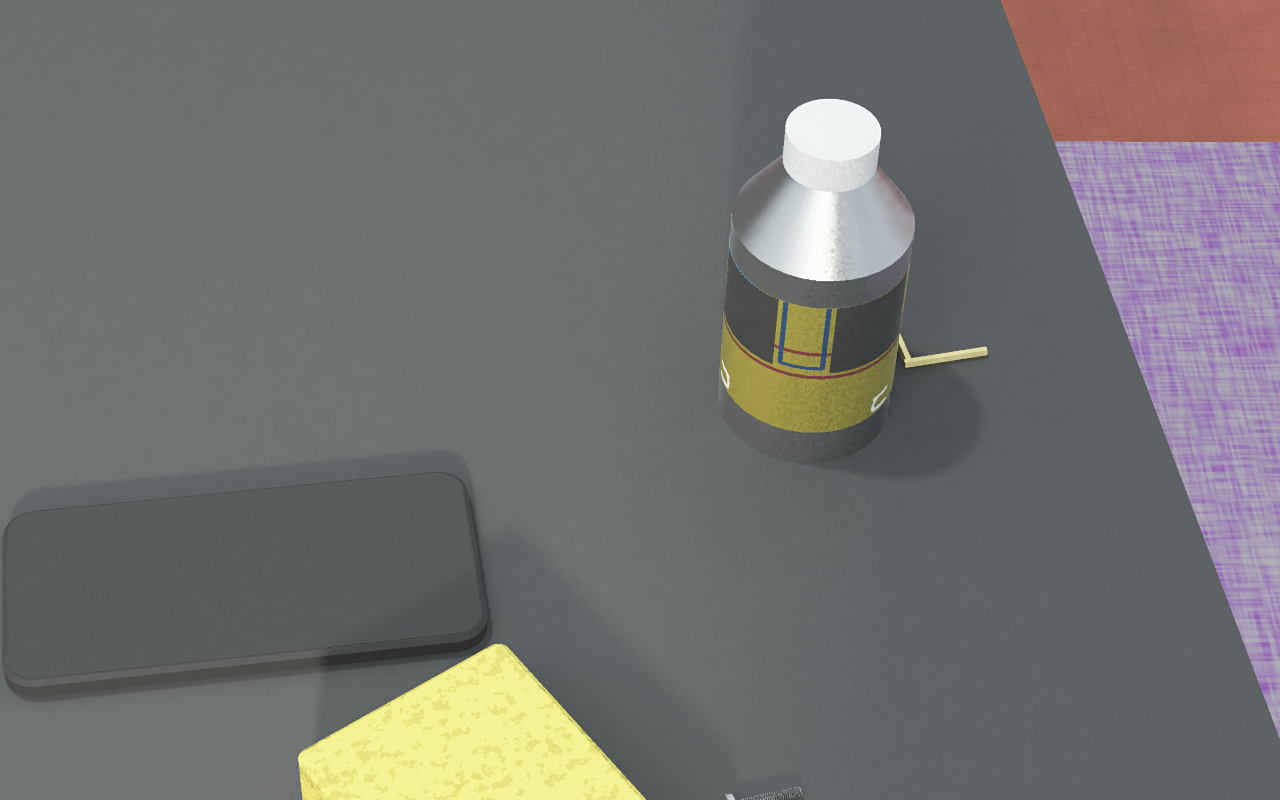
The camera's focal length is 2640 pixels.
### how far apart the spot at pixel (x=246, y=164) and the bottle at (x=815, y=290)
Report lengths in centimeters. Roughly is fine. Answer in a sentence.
The bottle at (x=815, y=290) lies at a distance from the spot at pixel (x=246, y=164) of about 26 cm.

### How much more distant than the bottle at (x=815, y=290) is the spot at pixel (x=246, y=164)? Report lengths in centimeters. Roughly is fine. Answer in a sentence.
The spot at pixel (x=246, y=164) sits deeper in the scene than the bottle at (x=815, y=290), by 15 cm.

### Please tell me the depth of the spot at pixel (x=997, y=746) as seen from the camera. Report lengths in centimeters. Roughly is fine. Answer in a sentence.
The distance between the lens and the spot at pixel (x=997, y=746) is 81 cm.

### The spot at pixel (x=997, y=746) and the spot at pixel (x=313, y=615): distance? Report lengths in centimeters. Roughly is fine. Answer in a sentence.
Taking depth into account, the spot at pixel (x=997, y=746) and the spot at pixel (x=313, y=615) are 22 cm apart.

